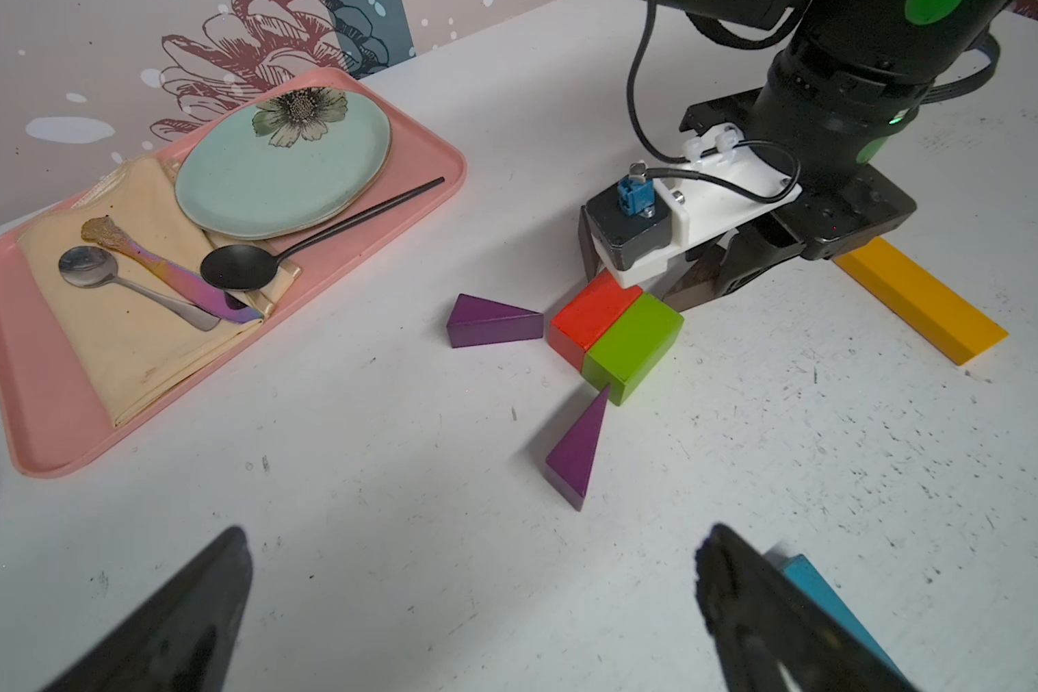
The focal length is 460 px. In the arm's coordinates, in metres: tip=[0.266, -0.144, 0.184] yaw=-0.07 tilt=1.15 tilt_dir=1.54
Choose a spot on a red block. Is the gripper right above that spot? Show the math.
Red block: at (591, 313)
Going straight down, the gripper lands at: (505, 626)
Offset right in the picture: about 0.065 m
Offset up in the picture: about 0.150 m
Picture right, in the arm's axes = (cos(yaw), sin(yaw)) = (cos(-0.07), sin(-0.07)) = (0.998, -0.070)
Picture up, in the arm's axes = (-sin(yaw), cos(yaw)) = (0.070, 0.998)
Move = offset right * picture right + offset up * picture up = 0.065 * (0.998, -0.070) + 0.150 * (0.070, 0.998) = (0.075, 0.145) m
Target = tip + move = (0.266, -0.144) + (0.075, 0.145) = (0.341, 0.001) m
Distance to move = sqrt(0.075^2 + 0.145^2) = 0.163 m
Lined up (within 0.02 m)? 0.163 >= 0.02, so no
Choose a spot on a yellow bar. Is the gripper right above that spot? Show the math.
Yellow bar: at (906, 287)
Going straight down, the gripper lands at: (505, 626)
Offset right in the picture: about 0.270 m
Offset up in the picture: about 0.163 m
Picture right, in the arm's axes = (cos(yaw), sin(yaw)) = (cos(-0.07), sin(-0.07)) = (0.998, -0.070)
Picture up, in the arm's axes = (-sin(yaw), cos(yaw)) = (0.070, 0.998)
Move = offset right * picture right + offset up * picture up = 0.270 * (0.998, -0.070) + 0.163 * (0.070, 0.998) = (0.281, 0.144) m
Target = tip + move = (0.266, -0.144) + (0.281, 0.144) = (0.547, 0.000) m
Distance to move = sqrt(0.281^2 + 0.144^2) = 0.316 m
Lined up (within 0.02 m)? 0.316 >= 0.02, so no
